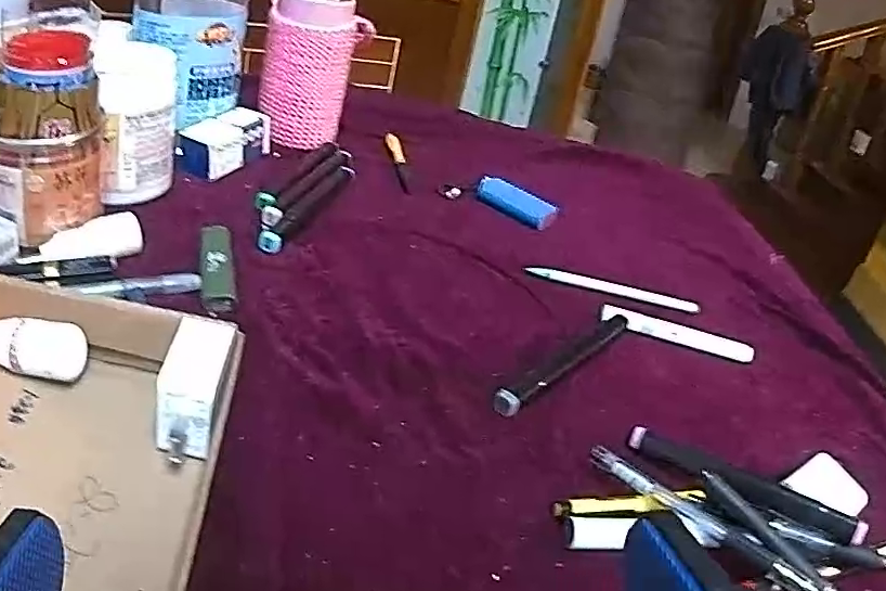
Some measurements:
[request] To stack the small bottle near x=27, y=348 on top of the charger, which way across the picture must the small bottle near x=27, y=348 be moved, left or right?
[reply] Right
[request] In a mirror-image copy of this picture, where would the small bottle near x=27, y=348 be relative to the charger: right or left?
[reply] Right
